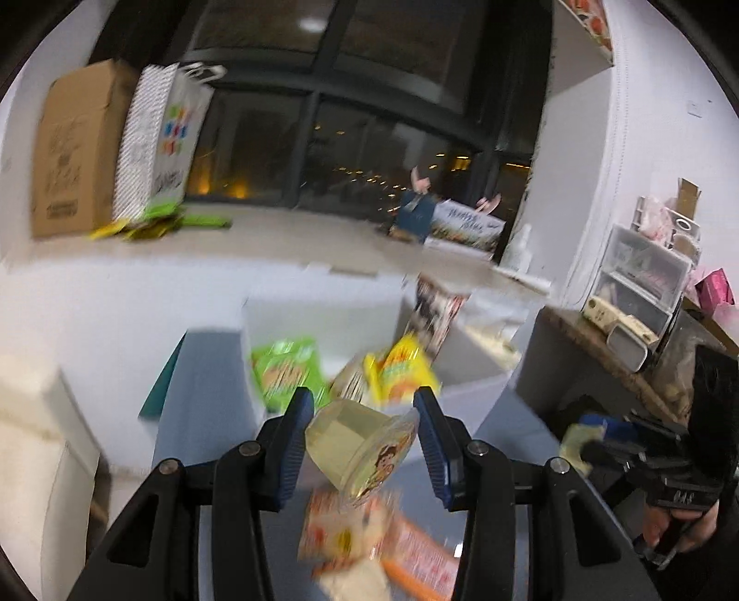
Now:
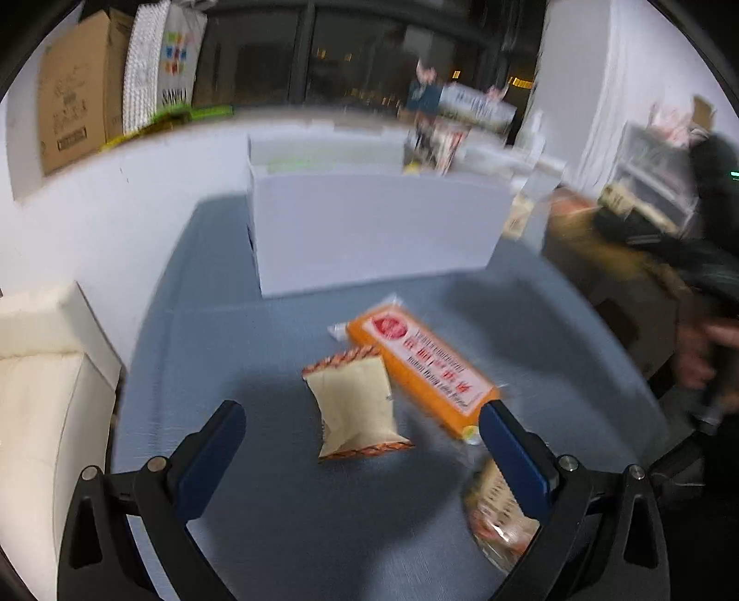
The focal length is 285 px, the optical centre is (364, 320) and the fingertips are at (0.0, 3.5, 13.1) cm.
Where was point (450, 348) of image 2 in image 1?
[437, 544]
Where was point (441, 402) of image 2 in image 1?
[426, 594]
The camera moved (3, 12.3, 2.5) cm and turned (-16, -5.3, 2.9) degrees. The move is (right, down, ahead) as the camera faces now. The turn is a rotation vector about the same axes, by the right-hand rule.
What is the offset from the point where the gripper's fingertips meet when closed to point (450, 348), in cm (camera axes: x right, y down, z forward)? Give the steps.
In image 1: (437, 544)
Lens distortion: too large to triangulate
Depth: about 22.0 cm
Right of the camera: about 6.9 cm
Down from the camera: about 2.3 cm
Offset = (right, down, depth) - fingertips = (6.9, 2.3, 22.0) - (0.0, 3.5, 13.1) = (6.9, -1.2, 8.9) cm
Between the fingers? no
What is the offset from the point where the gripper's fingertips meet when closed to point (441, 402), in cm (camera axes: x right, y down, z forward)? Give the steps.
In image 1: (426, 594)
Lens distortion: too large to triangulate
Depth: about 18.3 cm
Right of the camera: about 5.2 cm
Down from the camera: about 5.6 cm
Offset = (right, down, depth) - fingertips = (5.2, 5.6, 18.3) - (0.0, 3.5, 13.1) = (5.2, 2.1, 5.2) cm
Between the fingers? no
